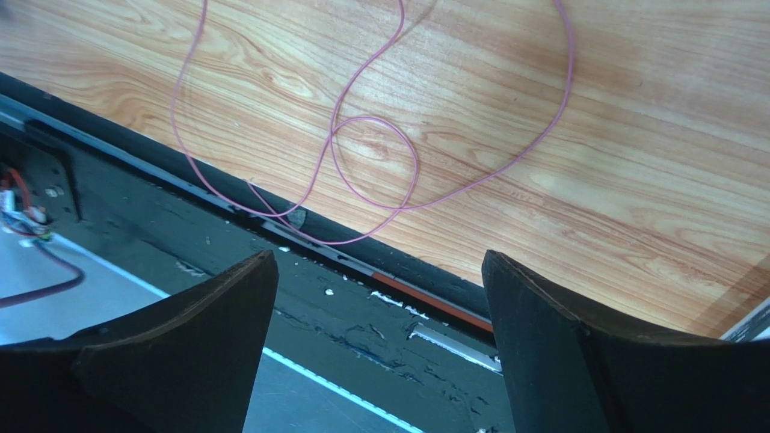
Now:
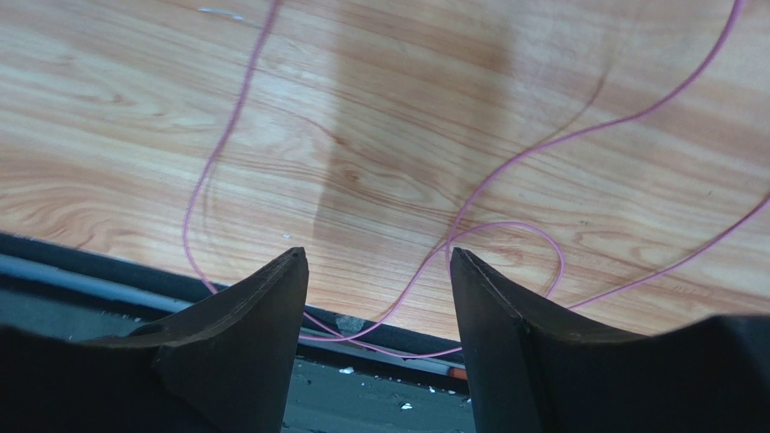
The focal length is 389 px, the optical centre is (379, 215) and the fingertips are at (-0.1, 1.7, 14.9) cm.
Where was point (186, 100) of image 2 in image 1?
[176, 20]
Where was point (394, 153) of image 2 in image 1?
[290, 59]
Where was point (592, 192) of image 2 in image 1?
[425, 95]
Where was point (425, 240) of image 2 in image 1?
[320, 132]
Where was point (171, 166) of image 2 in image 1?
[172, 68]
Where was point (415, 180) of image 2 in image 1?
[306, 81]
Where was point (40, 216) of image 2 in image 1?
[110, 102]
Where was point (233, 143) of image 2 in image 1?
[200, 50]
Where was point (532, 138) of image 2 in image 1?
[374, 47]
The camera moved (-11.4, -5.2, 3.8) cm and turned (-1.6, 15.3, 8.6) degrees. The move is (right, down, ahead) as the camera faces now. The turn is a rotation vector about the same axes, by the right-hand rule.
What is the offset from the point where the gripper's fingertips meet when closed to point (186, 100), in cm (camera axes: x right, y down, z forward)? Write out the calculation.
In image 1: (176, 20)
Lens distortion: small
With the camera's turn undone = (176, 20) rotated by (1.6, -15.3, -8.6) degrees = (-25, 10)
Disparity in x = -25 - 186 = -211 px
Pixels from centre = -25 - 379 = -404 px
Depth = (focal length × move right - pixels from centre × move ahead) / disparity = (389 × (-11.4) - (-404) × 3.8) / (-211) = (-4434.6 - (-1535.2)) / (-211) = -2899.4 / (-211) = 13.7 cm
Right of the camera = (x - centre x) × depth / focal length = (186 - 379) × 13.7 / 389 = -6.8 cm
Down from the camera = (y - centre y) × depth / focal length = (100 - 215) × 13.7 / 389 = -4.1 cm
From the fingertips = (right, down, depth) - fingertips = (-6.8, -4.1, 13.7) - (-0.1, 1.7, 14.9) = (-6.7, -5.8, -1.2) cm
Between the fingers? no
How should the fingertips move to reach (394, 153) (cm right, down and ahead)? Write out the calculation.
In image 1: (290, 59)
Lens distortion: small
With the camera's turn undone = (290, 59) rotated by (1.6, -15.3, -8.6) degrees = (141, 53)
Disparity in x = 141 - 394 = -253 px
Pixels from centre = 141 - 379 = -238 px
Depth = (focal length × move right - pixels from centre × move ahead) / disparity = (389 × (-11.4) - (-238) × 3.8) / (-253) = (-4434.6 - (-904.4)) / (-253) = -3530.2 / (-253) = 14.0 cm
Right of the camera = (x - centre x) × depth / focal length = (394 - 379) × 14.0 / 389 = 0.5 cm
Down from the camera = (y - centre y) × depth / focal length = (153 - 215) × 14.0 / 389 = -2.2 cm
From the fingertips = (right, down, depth) - fingertips = (0.5, -2.2, 14.0) - (-0.1, 1.7, 14.9) = (0.6, -3.9, -0.9) cm
Between the fingers? no
